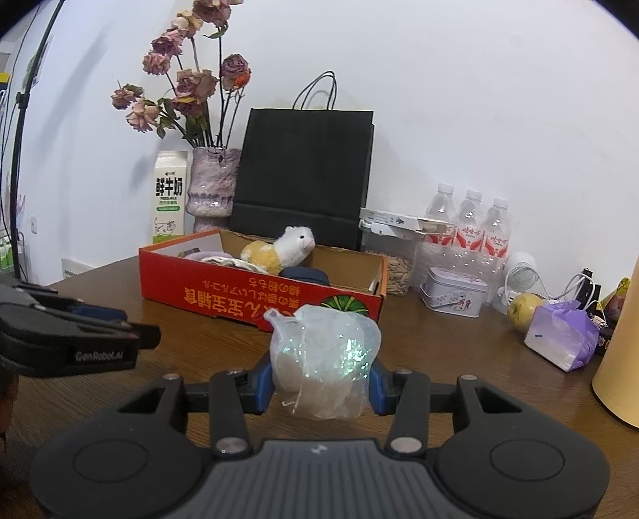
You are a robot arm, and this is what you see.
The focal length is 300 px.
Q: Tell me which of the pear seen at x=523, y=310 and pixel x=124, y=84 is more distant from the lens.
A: pixel x=124, y=84
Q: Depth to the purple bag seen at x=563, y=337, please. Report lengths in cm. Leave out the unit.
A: 32.2
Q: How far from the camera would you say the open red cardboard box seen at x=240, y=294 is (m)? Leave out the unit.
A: 0.335
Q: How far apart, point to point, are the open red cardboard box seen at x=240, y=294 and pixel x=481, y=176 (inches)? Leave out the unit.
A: 21.1
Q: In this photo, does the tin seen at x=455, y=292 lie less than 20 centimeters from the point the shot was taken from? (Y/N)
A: N
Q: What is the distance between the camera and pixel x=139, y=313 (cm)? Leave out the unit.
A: 33.4
